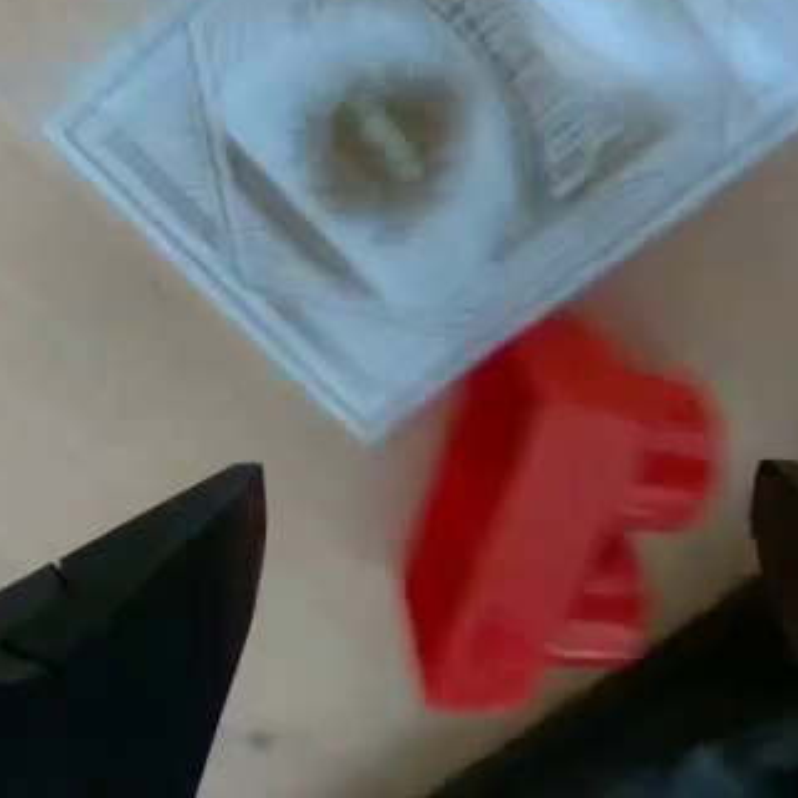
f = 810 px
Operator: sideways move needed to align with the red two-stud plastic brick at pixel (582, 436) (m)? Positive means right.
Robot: 0.014
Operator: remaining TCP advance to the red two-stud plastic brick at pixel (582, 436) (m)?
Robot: 0.022
